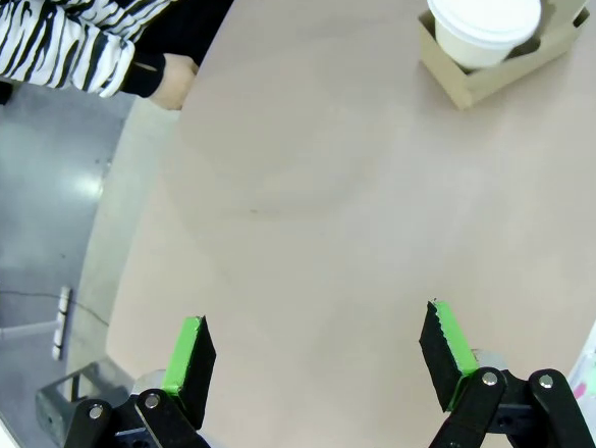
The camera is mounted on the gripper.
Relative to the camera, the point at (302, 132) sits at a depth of 438 millimeters.
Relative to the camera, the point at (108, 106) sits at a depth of 1784 millimeters.
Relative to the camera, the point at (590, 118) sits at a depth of 319 millimeters.
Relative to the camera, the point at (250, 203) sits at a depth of 457 millimeters.
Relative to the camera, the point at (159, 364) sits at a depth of 501 millimeters.
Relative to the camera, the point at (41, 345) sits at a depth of 1980 millimeters.
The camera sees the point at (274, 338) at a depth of 439 millimeters.
